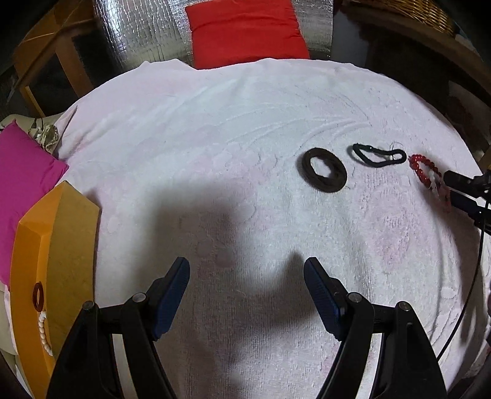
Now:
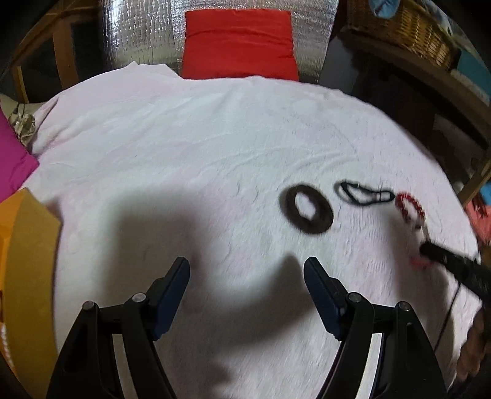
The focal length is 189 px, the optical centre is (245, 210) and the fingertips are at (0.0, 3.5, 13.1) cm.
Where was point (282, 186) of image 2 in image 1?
[299, 152]
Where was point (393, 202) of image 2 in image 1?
[407, 162]
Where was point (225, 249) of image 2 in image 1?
[250, 210]
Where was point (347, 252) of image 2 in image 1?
[362, 207]
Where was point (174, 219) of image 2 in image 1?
[204, 192]
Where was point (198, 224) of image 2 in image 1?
[227, 192]
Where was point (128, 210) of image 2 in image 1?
[162, 190]
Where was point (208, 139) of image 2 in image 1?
[228, 120]
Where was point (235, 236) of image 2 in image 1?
[259, 198]
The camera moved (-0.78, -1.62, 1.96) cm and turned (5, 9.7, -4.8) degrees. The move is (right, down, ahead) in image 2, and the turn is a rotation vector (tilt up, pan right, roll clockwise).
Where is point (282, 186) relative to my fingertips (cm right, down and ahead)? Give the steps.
Match in image 1: (299, 152)
Lens distortion: too large to triangulate
Depth by eye ~ 17.4 cm
Right of the camera = (x - centre x) * depth / focal length = (282 - 245) * 17.4 / 189 = 3.4 cm
Down from the camera = (y - centre y) * depth / focal length = (186 - 210) * 17.4 / 189 = -2.2 cm
Offset = (right, down, depth) - fingertips = (3.4, -2.2, 17.4) - (0.0, 3.5, 13.1) = (3.4, -5.7, 4.3) cm
Would the fingertips close on that exact spot? no
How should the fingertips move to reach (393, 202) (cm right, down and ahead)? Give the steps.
Match in image 1: (407, 162)
Lens distortion: too large to triangulate
Depth by eye ~ 17.9 cm
Right of the camera ~ 18.2 cm
Down from the camera ~ -1.1 cm
Offset = (right, down, depth) - fingertips = (18.2, -1.1, 17.9) - (0.0, 3.5, 13.1) = (18.2, -4.6, 4.8) cm
Would the fingertips close on that exact spot? no
